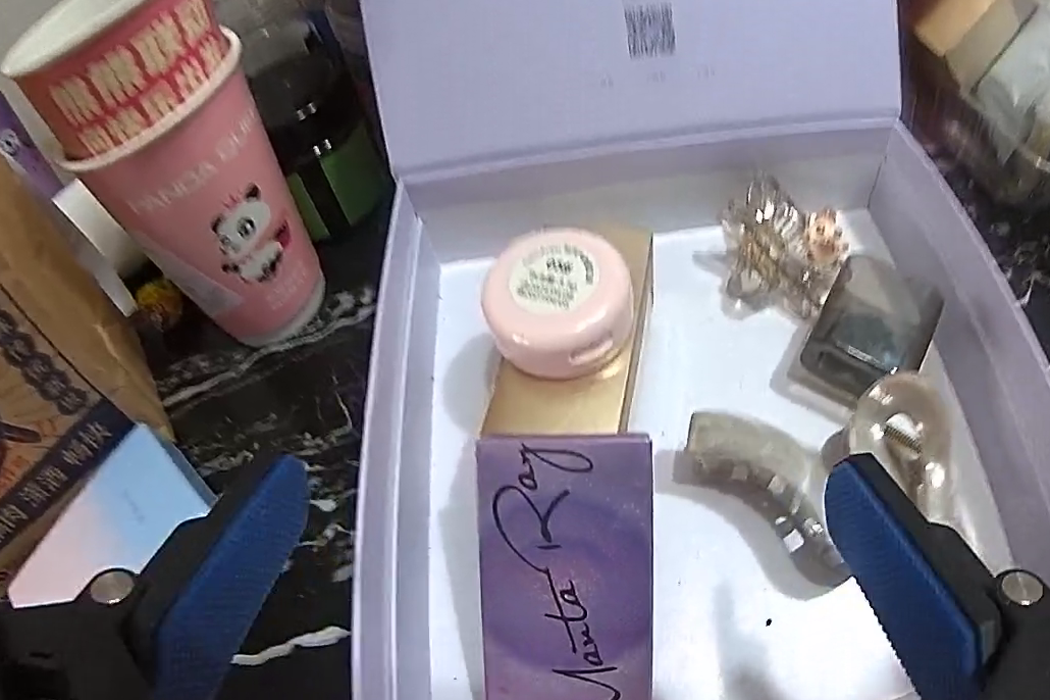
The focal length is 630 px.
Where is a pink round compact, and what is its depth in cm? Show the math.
Pixel: (553, 312)
Opposite edges: (482, 313), (634, 297)
Span in the image = sqrt((634 - 482)**2 + (313 - 297)**2) = 153 px
Actual span ~ 4.9 cm
Distance = focal length * actual span / span in the image = 630 * 4.9 / 153 = 20.2 cm
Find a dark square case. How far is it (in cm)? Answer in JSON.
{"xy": [864, 337], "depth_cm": 20.7}
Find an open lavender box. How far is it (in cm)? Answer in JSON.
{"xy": [401, 398], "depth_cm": 21.1}
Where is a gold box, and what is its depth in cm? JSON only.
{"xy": [564, 398], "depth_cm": 19.9}
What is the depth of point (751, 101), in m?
0.243
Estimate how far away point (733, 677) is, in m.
0.167
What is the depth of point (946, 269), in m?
0.220
